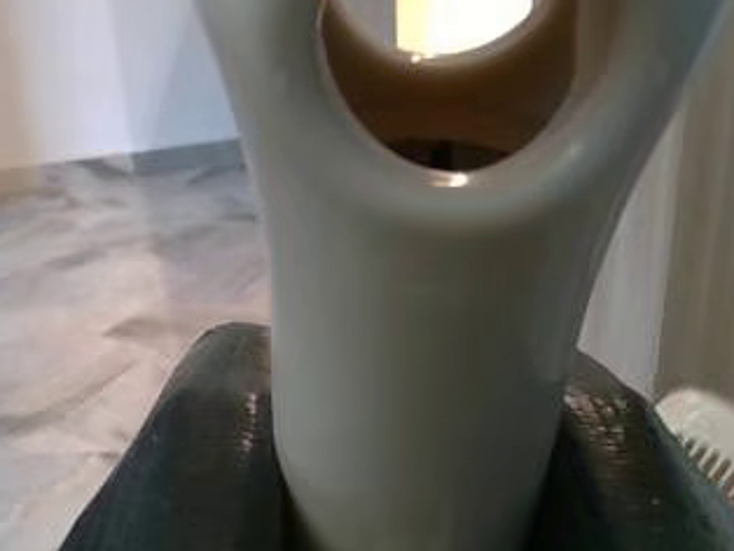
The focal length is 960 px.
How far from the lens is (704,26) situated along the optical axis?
0.232ft

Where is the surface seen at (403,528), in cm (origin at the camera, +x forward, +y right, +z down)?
(6.6, 0.2, 1.8)

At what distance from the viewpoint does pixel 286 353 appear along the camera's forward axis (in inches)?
2.51

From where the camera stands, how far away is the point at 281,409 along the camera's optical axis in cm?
6.7

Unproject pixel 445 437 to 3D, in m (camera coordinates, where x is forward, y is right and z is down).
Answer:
(0.062, 0.005, 0.011)

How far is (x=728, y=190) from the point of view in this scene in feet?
3.584

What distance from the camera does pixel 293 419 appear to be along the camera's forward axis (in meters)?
0.065

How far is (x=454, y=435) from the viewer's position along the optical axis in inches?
2.42

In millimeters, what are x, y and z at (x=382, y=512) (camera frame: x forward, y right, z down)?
(65, 1, 16)

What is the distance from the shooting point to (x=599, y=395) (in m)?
0.079

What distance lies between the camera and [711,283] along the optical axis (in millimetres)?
1141

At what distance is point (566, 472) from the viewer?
74mm
